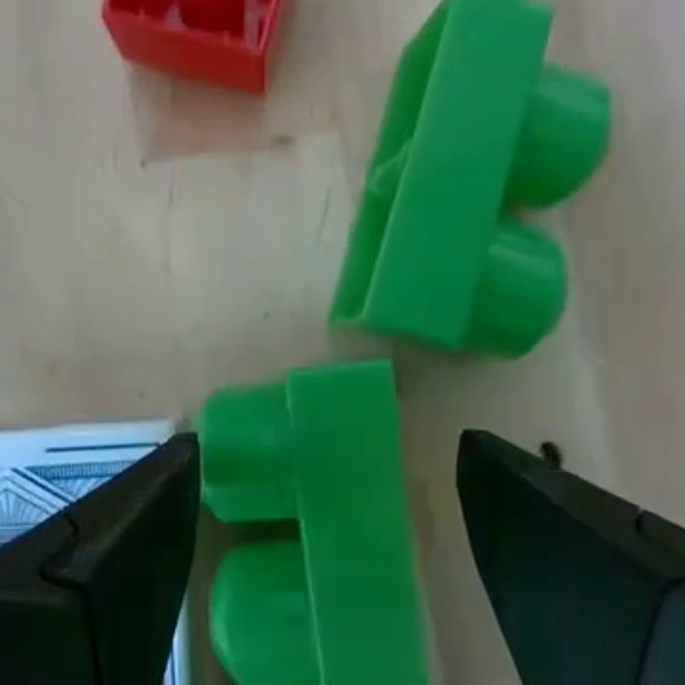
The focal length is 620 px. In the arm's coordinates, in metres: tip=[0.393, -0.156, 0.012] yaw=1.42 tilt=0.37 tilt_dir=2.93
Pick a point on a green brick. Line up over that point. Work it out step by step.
Green brick: at (313, 505)
Where the gripper would land: (336, 455)
Error right in the picture ≈ -0.005 m
Error up in the picture ≈ -0.008 m
Picture right, in the arm's axes = (cos(yaw), sin(yaw)) = (cos(1.42), sin(1.42)) = (0.150, 0.989)
Picture up, in the arm's axes = (-sin(yaw), cos(yaw)) = (-0.989, 0.150)
Move = error right · picture right + error up · picture up = -0.005 · (0.150, 0.989) + (-0.008) · (-0.989, 0.150) = (0.007, -0.006) m
Goal = tip + move = (0.393, -0.156) + (0.007, -0.006) = (0.400, -0.162) m
Length of the move = √(0.007² + (-0.006)²) = 0.009 m
Lined up to begin with (within 0.02 m)? 0.009 < 0.02, so yes
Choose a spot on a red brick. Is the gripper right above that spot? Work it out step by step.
Red brick: at (196, 35)
Where the gripper would land: (336, 455)
Error right in the picture ≈ -0.026 m
Error up in the picture ≈ 0.077 m
Picture right, in the arm's axes = (cos(yaw), sin(yaw)) = (cos(1.42), sin(1.42)) = (0.150, 0.989)
Picture up, in the arm's axes = (-sin(yaw), cos(yaw)) = (-0.989, 0.150)
Move = error right · picture right + error up · picture up = -0.026 · (0.150, 0.989) + 0.077 · (-0.989, 0.150) = (-0.080, -0.014) m
Goal = tip + move = (0.393, -0.156) + (-0.080, -0.014) = (0.313, -0.170) m
Length of the move = √((-0.080)² + (-0.014)²) = 0.081 m
Lined up (within 0.02 m)? 0.081 ≥ 0.02, so no
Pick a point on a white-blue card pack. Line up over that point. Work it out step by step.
White-blue card pack: at (0, 512)
Where the gripper would land: (336, 455)
Error right in the picture ≈ -0.063 m
Error up in the picture ≈ -0.012 m
Picture right, in the arm's axes = (cos(yaw), sin(yaw)) = (cos(1.42), sin(1.42)) = (0.150, 0.989)
Picture up, in the arm's axes = (-sin(yaw), cos(yaw)) = (-0.989, 0.150)
Move = error right · picture right + error up · picture up = -0.063 · (0.150, 0.989) + (-0.012) · (-0.989, 0.150) = (0.002, -0.064) m
Goal = tip + move = (0.393, -0.156) + (0.002, -0.064) = (0.395, -0.220) m
Length of the move = √(0.002² + (-0.064)²) = 0.064 m
Lined up to begin with (within 0.02 m)? 0.064 ≥ 0.02, so no
